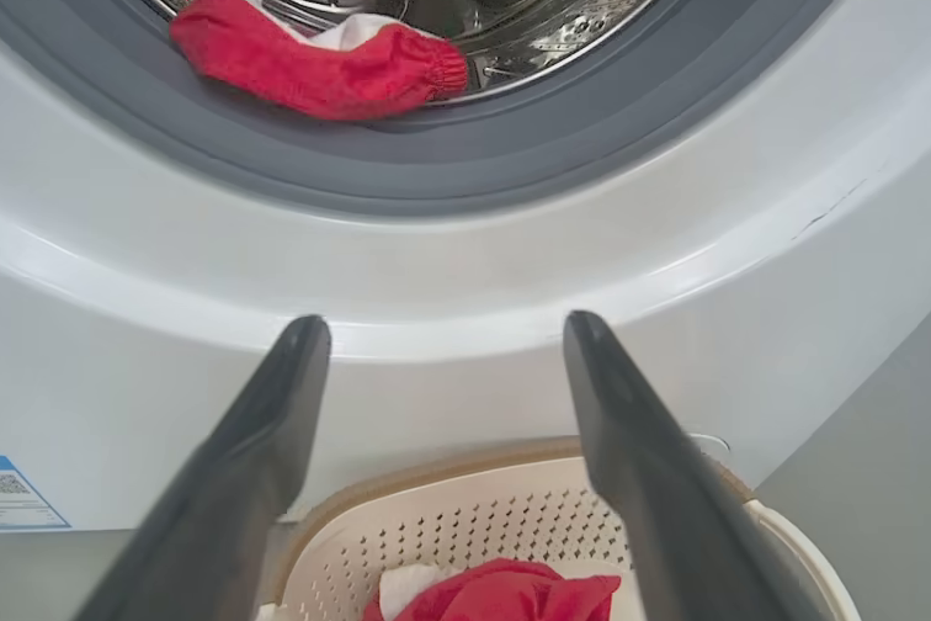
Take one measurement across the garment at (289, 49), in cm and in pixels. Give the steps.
Actual span ~ 12.8 cm
Edge pixels: (174, 18), (453, 95)
Span in the image = sqrt((453 - 174)**2 + (95 - 18)**2) = 289 px
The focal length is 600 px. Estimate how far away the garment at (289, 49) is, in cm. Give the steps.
Distance from the camera = focal length * actual span / span in the image = 600 * 12.8 / 289 = 26.6 cm
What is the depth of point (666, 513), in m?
0.07
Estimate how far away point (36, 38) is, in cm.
20.2
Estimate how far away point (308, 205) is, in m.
0.27
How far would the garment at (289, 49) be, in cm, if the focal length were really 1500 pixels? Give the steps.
Distance from the camera = focal length * actual span / span in the image = 1500 * 12.8 / 289 = 66.4 cm
